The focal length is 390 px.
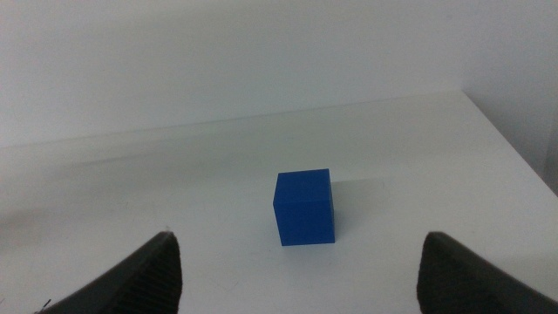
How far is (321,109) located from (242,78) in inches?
5.31

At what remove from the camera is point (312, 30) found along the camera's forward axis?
1.908 ft

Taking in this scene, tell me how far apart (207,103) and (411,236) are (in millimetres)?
411

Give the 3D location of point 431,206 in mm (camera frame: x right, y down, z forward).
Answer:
(149, 49, 388)

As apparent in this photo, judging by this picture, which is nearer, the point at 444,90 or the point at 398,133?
the point at 398,133

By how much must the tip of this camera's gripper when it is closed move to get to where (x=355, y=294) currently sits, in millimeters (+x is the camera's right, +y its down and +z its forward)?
(54, 79, 198)

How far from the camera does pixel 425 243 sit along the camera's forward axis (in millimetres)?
113

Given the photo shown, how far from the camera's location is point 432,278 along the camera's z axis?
109 millimetres

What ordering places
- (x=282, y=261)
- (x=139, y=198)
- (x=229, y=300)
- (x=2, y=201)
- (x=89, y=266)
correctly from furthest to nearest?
(x=2, y=201) → (x=139, y=198) → (x=89, y=266) → (x=282, y=261) → (x=229, y=300)

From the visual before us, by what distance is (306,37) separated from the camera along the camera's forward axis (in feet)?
1.93

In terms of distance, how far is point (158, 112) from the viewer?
667mm

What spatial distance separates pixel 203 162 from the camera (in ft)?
1.76

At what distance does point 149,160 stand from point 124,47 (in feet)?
0.62

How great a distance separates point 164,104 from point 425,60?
42.0 cm

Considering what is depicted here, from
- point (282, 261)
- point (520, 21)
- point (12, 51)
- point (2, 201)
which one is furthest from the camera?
point (12, 51)

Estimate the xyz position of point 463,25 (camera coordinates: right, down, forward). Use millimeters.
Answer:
(262, -186, 565)

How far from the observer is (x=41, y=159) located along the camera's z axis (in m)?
0.61

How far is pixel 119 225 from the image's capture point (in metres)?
0.44

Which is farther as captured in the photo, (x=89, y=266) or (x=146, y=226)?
(x=146, y=226)

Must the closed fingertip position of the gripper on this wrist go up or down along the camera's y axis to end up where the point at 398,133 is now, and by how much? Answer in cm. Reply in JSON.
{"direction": "up", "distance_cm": 6.1}

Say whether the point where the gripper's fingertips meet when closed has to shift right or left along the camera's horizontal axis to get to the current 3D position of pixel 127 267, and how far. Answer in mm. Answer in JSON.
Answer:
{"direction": "left", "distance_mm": 42}

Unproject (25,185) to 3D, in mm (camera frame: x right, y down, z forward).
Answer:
(-348, 40, 544)

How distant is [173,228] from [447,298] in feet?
1.17

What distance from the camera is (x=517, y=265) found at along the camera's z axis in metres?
0.32

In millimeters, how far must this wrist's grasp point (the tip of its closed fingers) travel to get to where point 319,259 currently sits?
245

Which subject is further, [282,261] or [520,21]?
[520,21]

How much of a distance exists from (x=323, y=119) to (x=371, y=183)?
18.5cm
